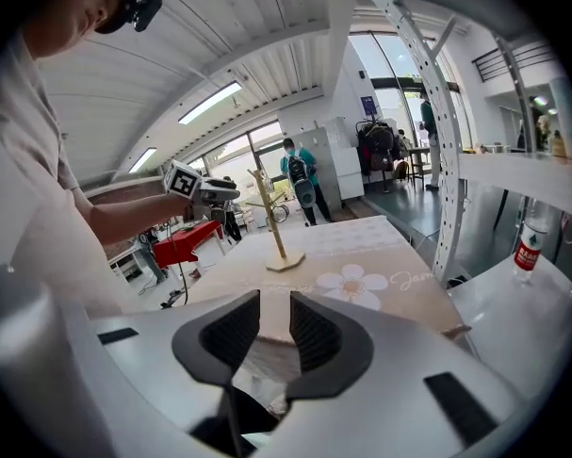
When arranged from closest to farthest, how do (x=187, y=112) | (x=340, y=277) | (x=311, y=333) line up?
(x=311, y=333) < (x=340, y=277) < (x=187, y=112)

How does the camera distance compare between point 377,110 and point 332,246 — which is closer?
point 332,246

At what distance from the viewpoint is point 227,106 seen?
2.36 metres

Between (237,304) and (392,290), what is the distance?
35.5 cm

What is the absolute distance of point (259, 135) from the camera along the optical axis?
3.38 m

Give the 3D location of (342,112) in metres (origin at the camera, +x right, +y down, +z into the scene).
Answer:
(1.303, -2.591, 2.546)

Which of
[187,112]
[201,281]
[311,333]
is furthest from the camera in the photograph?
[187,112]

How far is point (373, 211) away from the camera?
2.20 meters

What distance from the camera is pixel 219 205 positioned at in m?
0.38

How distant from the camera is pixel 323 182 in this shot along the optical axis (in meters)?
2.95

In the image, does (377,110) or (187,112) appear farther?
(377,110)

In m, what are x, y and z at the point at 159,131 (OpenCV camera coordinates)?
(-2.696, -2.087, 2.025)

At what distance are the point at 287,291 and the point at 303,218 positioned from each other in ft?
8.93

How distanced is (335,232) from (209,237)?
1.71 m

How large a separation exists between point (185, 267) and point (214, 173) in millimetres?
2893

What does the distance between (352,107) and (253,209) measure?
3.42 m

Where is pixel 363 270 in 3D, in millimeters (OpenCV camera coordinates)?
(218, 119, 371)

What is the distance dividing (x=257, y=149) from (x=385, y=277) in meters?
4.06

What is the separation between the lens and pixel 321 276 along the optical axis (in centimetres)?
40.3

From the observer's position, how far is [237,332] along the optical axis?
0.08 metres

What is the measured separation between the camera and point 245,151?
357.6cm

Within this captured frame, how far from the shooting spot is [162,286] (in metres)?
2.00
